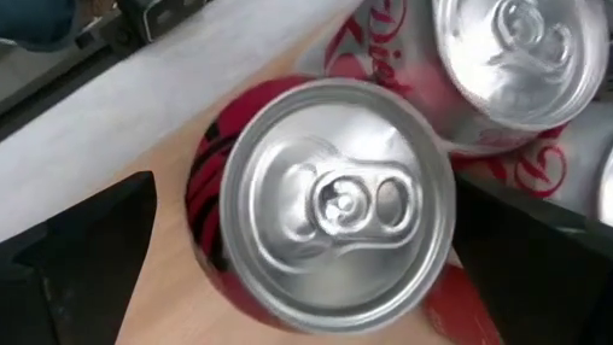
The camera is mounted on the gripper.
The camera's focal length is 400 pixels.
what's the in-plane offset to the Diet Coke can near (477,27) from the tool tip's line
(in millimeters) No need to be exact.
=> 47 to the right and 45 up
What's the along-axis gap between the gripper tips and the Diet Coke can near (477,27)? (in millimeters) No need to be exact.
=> 9
